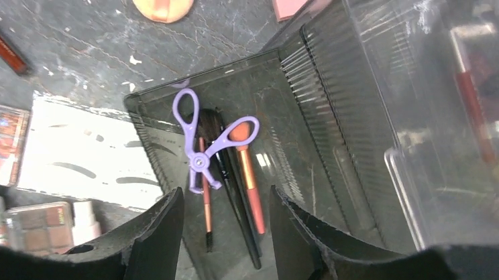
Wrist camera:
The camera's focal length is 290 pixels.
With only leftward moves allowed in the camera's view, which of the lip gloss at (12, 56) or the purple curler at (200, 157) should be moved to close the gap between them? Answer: The purple curler.
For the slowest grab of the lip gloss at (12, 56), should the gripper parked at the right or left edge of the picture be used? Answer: Right.
